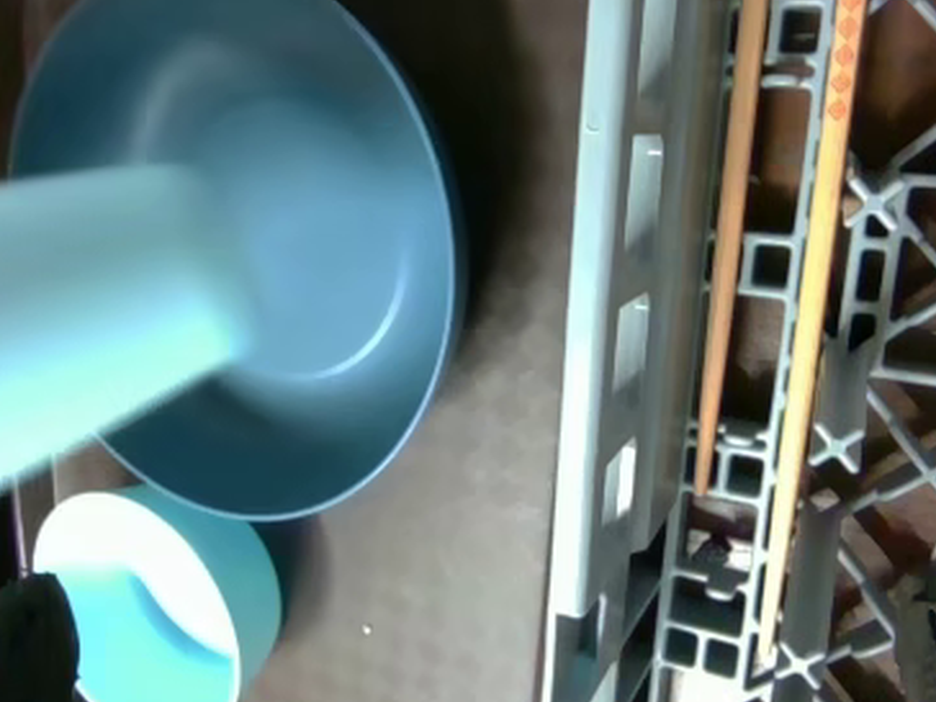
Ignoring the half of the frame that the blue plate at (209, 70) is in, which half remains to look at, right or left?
right
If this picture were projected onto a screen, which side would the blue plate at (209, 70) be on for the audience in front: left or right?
left
